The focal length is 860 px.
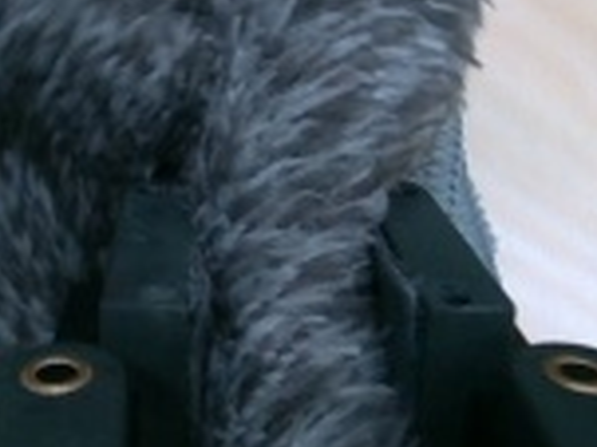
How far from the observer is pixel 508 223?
0.810 ft

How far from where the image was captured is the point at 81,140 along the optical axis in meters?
0.097

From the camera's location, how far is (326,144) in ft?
0.298

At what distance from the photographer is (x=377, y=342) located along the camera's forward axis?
8.5 centimetres

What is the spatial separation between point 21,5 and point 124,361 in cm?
4.2

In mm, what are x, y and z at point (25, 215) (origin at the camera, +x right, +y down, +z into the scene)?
(-33, -1, 99)

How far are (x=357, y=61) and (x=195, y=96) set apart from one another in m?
0.019

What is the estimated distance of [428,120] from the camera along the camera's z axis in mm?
94

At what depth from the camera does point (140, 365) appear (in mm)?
77

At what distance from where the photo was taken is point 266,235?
0.289 feet

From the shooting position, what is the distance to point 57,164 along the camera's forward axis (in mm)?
98

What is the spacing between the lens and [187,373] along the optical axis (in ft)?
0.254

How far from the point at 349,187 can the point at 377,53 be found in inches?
0.58

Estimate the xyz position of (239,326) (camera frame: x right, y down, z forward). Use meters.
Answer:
(-0.006, 0.010, 0.085)

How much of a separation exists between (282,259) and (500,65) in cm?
19.5

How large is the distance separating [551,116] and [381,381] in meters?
0.197

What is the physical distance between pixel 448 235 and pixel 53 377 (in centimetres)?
4.1

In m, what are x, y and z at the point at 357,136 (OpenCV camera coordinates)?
(0.006, -0.009, 0.091)
